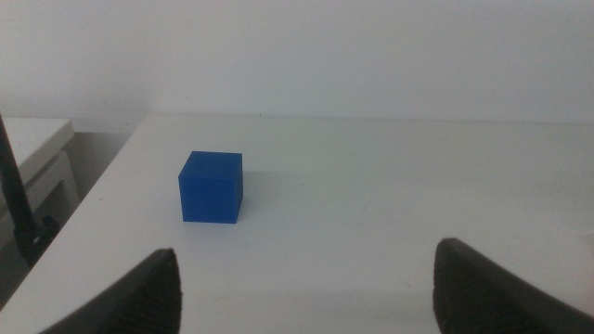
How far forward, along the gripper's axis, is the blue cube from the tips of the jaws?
about 10.1 inches

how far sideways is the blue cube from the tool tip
3.2 inches to the left

